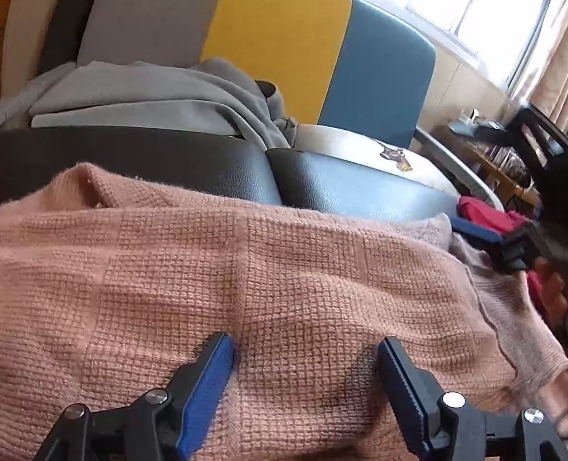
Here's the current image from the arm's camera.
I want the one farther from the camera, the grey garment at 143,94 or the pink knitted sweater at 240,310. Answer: the grey garment
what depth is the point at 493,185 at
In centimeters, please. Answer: approx. 106.9 cm
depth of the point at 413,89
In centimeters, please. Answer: approx. 89.0 cm
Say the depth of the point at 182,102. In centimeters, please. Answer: approx. 53.2 cm
